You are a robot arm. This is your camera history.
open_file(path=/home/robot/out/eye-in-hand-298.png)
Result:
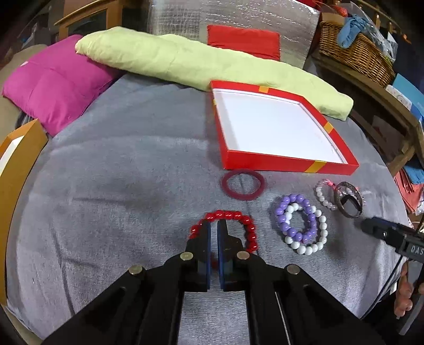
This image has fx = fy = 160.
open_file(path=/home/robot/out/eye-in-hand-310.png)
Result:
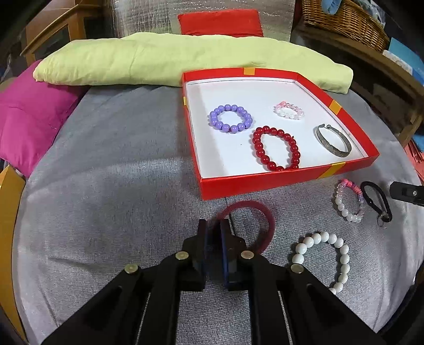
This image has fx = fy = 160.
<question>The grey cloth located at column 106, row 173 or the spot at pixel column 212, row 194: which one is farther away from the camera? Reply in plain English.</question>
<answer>The grey cloth located at column 106, row 173 is further away.</answer>
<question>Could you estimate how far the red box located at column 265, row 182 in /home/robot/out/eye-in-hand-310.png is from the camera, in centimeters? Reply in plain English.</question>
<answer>About 13.1 cm from the camera.</answer>
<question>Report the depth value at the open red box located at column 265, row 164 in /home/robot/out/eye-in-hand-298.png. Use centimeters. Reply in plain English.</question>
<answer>19.3 cm.</answer>
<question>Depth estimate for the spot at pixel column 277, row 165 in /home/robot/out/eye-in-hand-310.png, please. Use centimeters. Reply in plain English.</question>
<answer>About 15.5 cm from the camera.</answer>
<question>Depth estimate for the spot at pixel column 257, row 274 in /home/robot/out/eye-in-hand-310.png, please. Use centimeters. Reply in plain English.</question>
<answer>Roughly 6.4 cm from the viewpoint.</answer>
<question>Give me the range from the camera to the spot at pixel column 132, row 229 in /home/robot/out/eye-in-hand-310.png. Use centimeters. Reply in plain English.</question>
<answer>Somewhere near 12.3 cm.</answer>
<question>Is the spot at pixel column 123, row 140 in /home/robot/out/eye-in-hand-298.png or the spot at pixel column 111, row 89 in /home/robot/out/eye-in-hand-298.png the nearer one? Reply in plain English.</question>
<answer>That would be the spot at pixel column 123, row 140 in /home/robot/out/eye-in-hand-298.png.</answer>
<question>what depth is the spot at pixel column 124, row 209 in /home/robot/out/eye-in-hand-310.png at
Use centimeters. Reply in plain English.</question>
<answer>It's about 13.4 cm away.</answer>
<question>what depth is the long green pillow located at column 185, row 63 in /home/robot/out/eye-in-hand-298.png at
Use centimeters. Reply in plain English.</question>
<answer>Roughly 29.4 cm.</answer>
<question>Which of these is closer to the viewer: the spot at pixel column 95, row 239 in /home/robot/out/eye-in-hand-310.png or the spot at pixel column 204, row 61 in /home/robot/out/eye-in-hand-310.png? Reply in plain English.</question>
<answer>It looks like the spot at pixel column 95, row 239 in /home/robot/out/eye-in-hand-310.png is nearer.</answer>
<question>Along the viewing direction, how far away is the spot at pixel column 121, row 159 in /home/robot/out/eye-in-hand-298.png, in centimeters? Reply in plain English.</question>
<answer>Looks like 18.7 cm.</answer>
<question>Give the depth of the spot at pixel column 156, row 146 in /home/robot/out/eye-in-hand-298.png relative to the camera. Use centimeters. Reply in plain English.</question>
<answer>It's roughly 20.8 cm from the lens.</answer>
